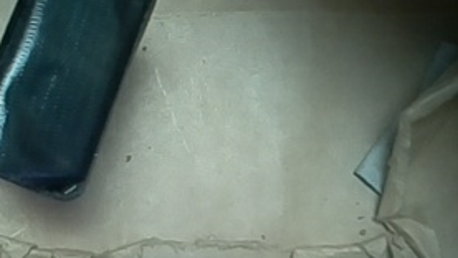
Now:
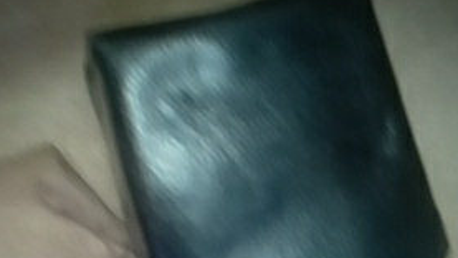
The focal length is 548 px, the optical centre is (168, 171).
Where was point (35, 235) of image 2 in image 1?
out of view
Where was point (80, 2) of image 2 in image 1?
out of view
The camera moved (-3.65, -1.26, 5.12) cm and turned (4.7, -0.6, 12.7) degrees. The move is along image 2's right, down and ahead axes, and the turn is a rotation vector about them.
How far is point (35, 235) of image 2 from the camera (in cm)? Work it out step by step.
In image 1: out of view, so can't triangulate
Depth ≈ 9.6 cm
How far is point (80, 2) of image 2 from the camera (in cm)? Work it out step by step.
In image 1: out of view, so can't triangulate
Depth ≈ 10.1 cm
